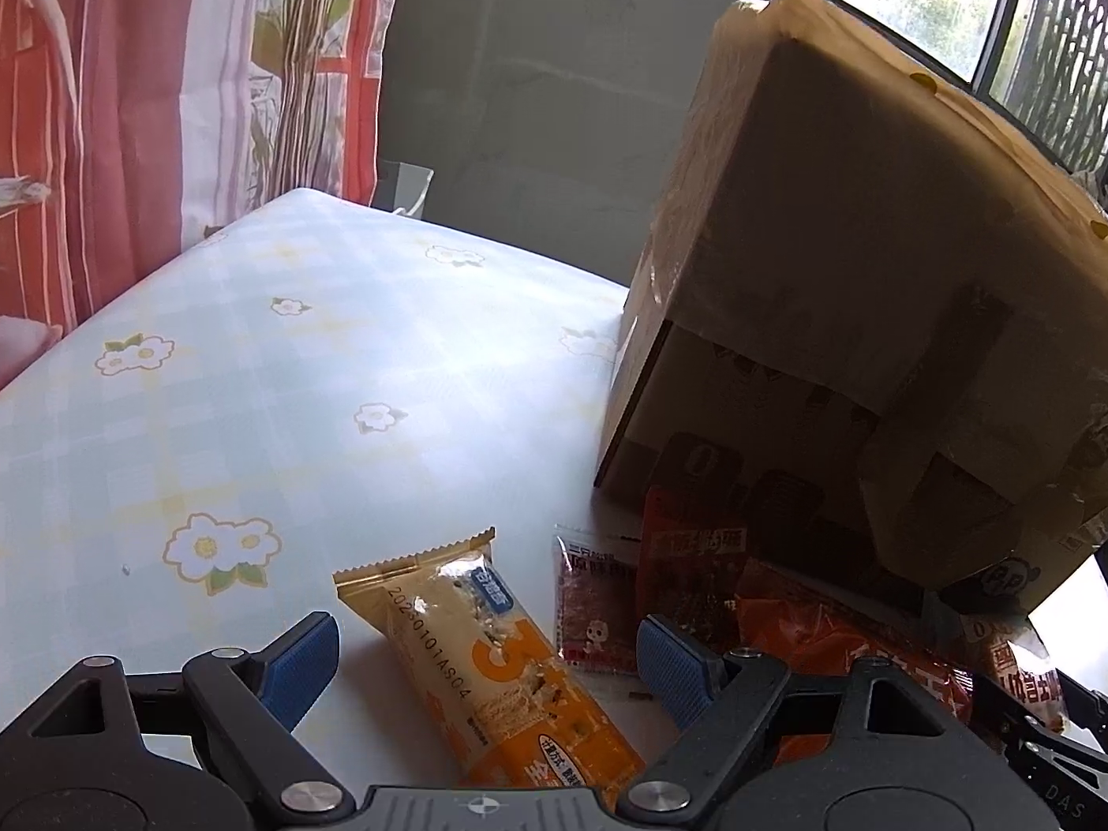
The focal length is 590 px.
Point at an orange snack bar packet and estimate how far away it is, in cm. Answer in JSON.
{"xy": [516, 717], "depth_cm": 16.2}
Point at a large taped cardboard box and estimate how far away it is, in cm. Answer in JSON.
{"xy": [875, 329], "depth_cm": 17.2}
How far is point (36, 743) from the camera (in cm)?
5.8
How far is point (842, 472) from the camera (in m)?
0.218
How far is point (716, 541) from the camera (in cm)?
24.0
